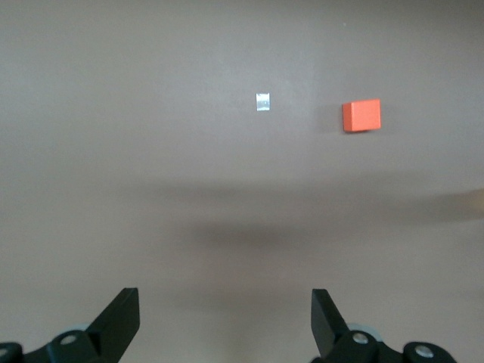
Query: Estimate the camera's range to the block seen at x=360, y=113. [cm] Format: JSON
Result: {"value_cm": 49.7}
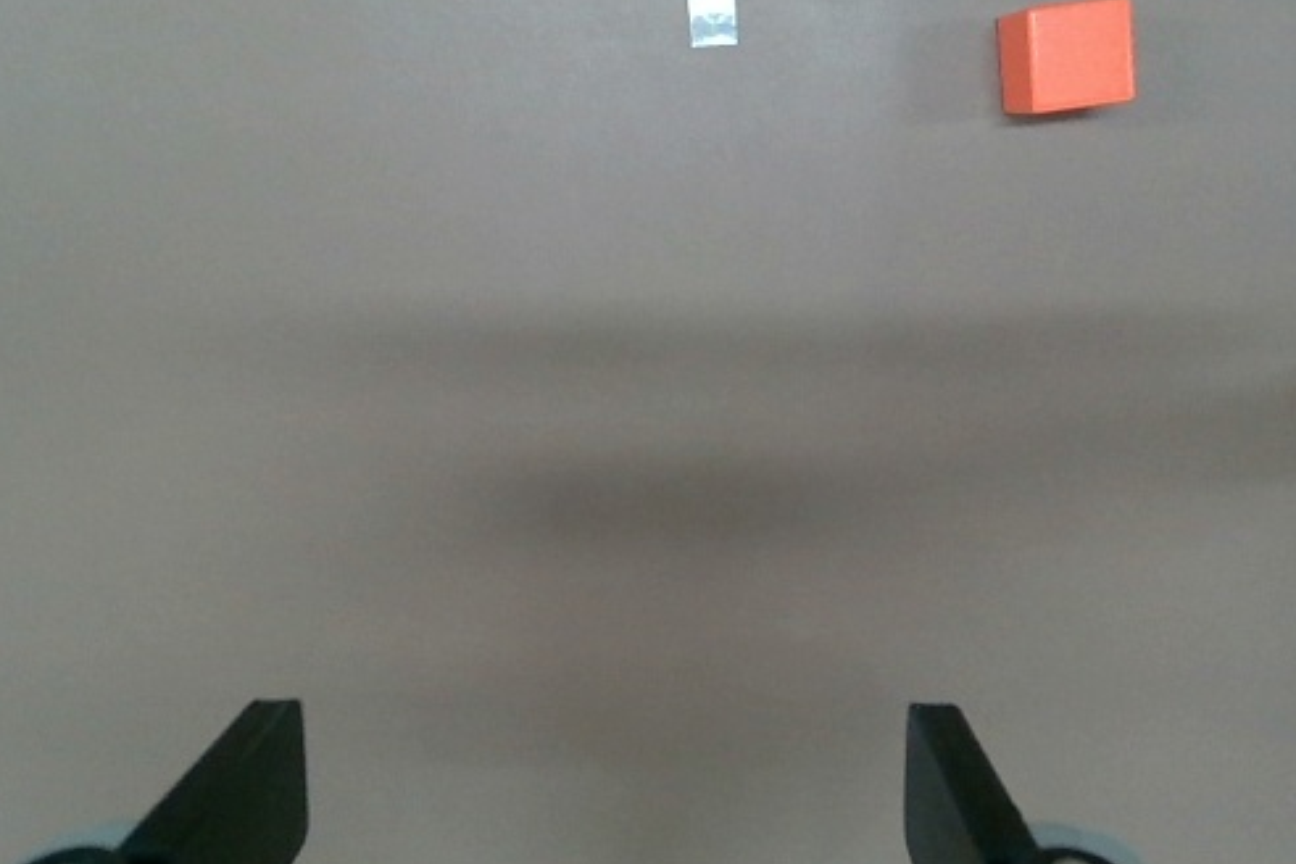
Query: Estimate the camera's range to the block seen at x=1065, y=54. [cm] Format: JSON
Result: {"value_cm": 48.3}
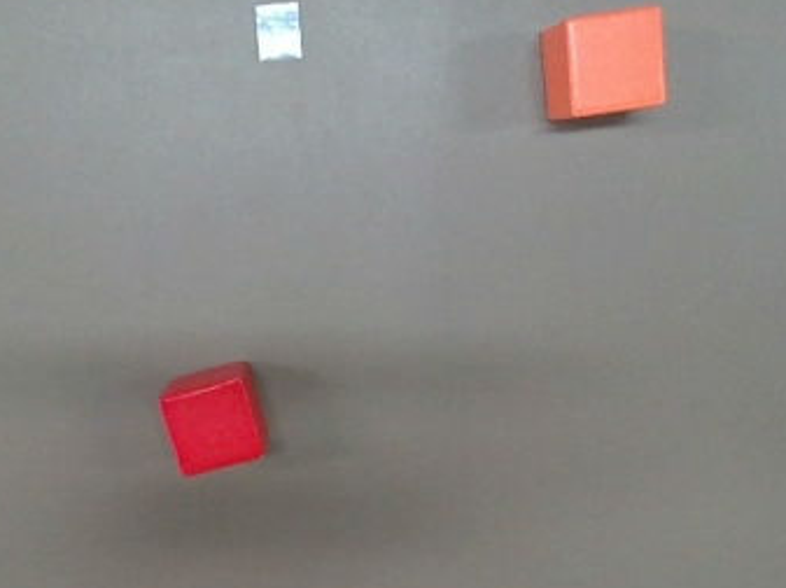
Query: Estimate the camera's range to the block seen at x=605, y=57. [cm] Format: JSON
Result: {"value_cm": 46.2}
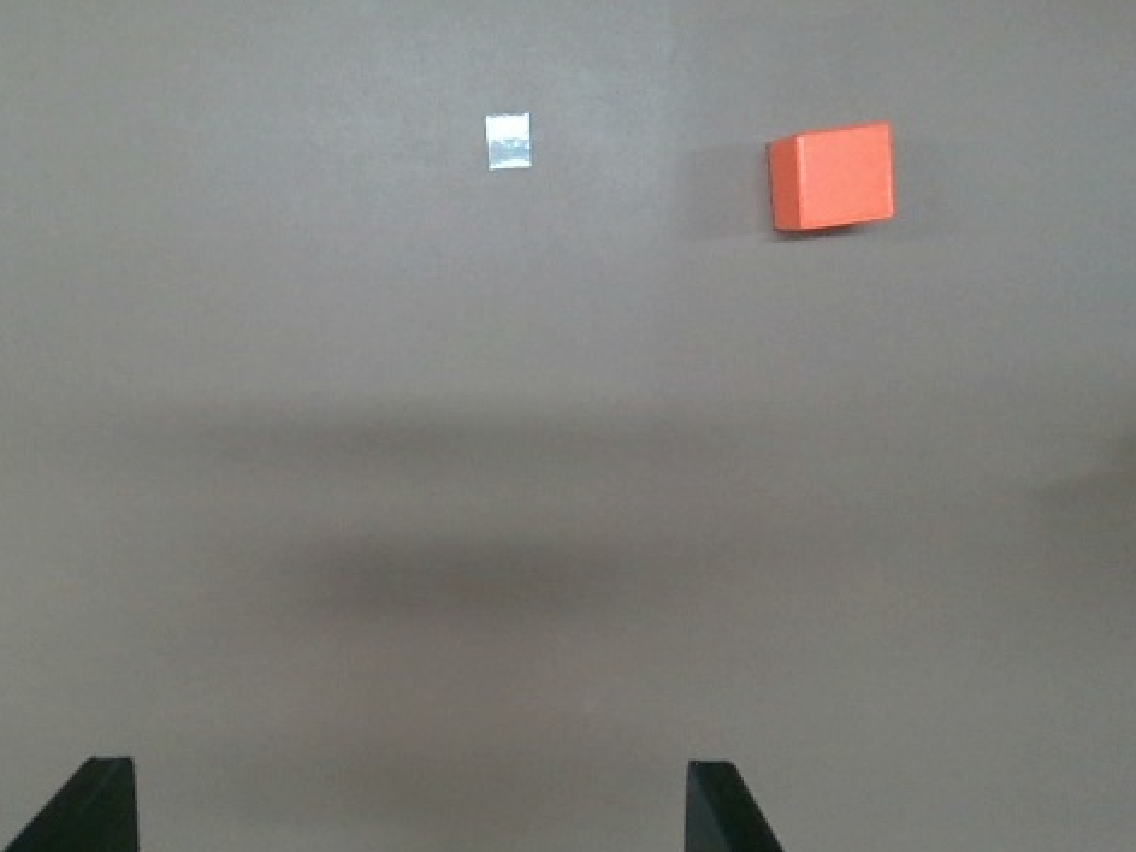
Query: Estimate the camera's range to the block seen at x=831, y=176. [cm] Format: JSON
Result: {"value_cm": 48.3}
